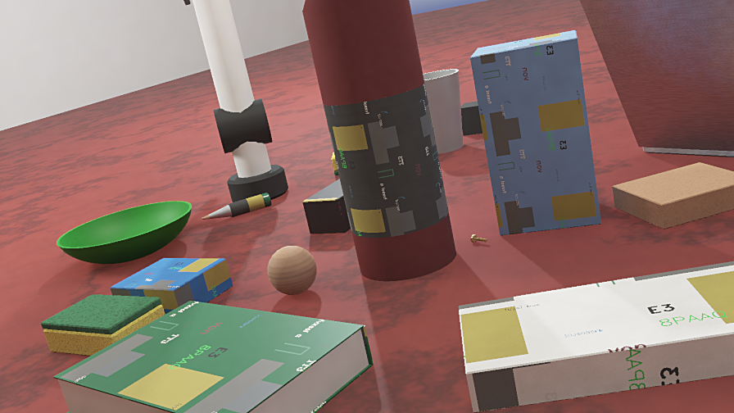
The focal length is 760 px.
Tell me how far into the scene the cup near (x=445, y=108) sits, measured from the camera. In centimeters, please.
The cup near (x=445, y=108) sits about 105.2 cm away.
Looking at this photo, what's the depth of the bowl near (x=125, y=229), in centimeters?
96.4 cm, roughly.
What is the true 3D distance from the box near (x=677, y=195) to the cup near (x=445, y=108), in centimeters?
About 45.5 cm.
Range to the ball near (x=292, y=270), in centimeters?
About 64.5 cm.
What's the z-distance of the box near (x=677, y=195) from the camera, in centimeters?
It's roughly 64.3 cm from the lens.
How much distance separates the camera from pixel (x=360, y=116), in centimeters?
Approximately 61.2 cm.
